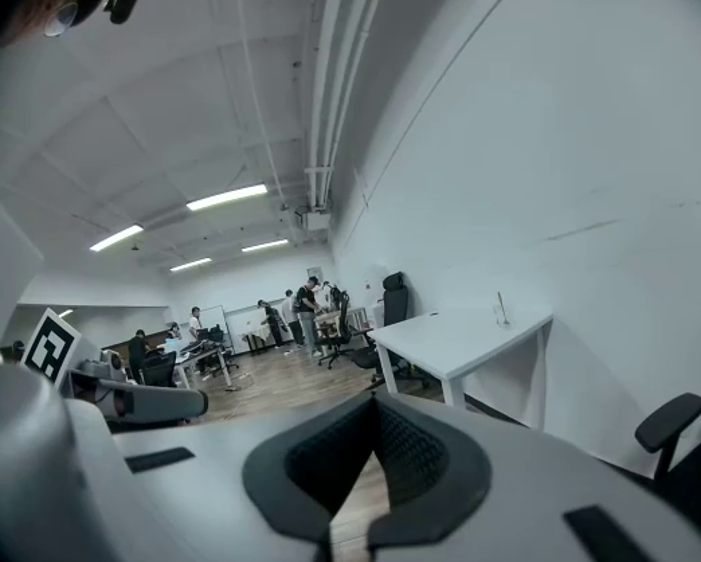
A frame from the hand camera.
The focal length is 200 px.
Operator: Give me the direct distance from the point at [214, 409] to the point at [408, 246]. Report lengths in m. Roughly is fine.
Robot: 3.5 m
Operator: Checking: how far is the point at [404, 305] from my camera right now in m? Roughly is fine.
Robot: 1.8 m
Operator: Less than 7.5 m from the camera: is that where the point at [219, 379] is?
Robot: yes
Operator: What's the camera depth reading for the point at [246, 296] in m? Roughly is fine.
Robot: 5.7 m
